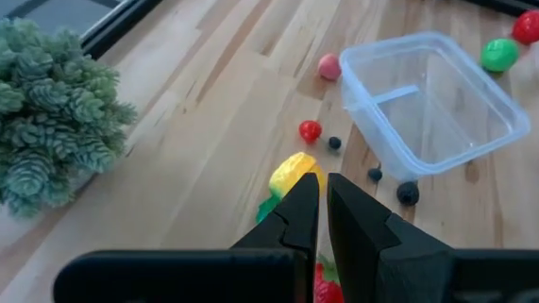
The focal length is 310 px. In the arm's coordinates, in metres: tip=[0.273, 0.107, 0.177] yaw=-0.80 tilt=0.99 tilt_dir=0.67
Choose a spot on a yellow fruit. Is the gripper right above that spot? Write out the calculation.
Yellow fruit: at (293, 171)
Going straight down, the gripper lands at: (278, 288)
Error right in the picture ~ 0.006 m
Error up in the picture ~ 0.091 m
Picture right, in the arm's axes = (cos(yaw), sin(yaw)) = (cos(-0.80), sin(-0.80)) = (0.697, -0.717)
Picture up, in the arm's axes = (-sin(yaw), cos(yaw)) = (0.717, 0.697)
Move = error right * picture right + error up * picture up = 0.006 * (0.697, -0.717) + 0.091 * (0.717, 0.697) = (0.069, 0.059) m
New position = tip + move = (0.273, 0.107) + (0.069, 0.059) = (0.342, 0.166) m
Length of the move = sqrt(0.069**2 + 0.059**2) = 0.091 m
Lined up (within 0.02 m)? 0.091 >= 0.02, so no
